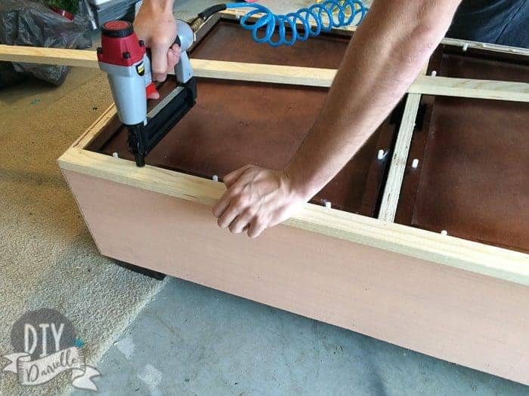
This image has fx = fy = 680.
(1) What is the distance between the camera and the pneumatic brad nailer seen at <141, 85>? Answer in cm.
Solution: 114.4 centimetres.
